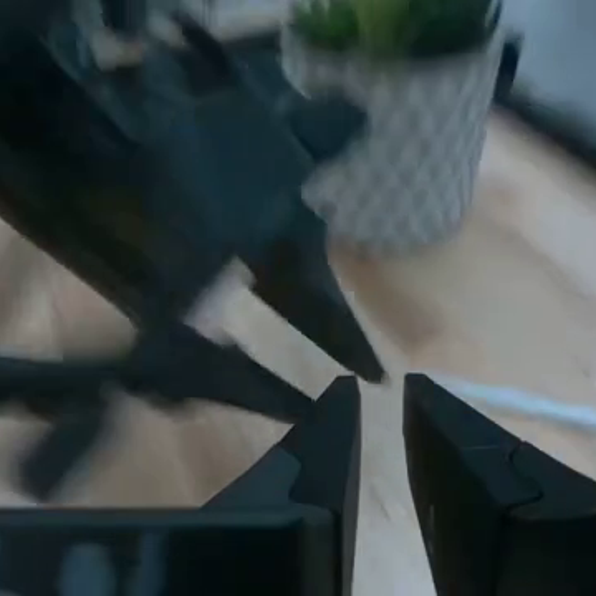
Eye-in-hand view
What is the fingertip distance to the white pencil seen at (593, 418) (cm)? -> 21
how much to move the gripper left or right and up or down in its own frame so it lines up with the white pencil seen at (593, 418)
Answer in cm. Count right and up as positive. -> [13, -10]
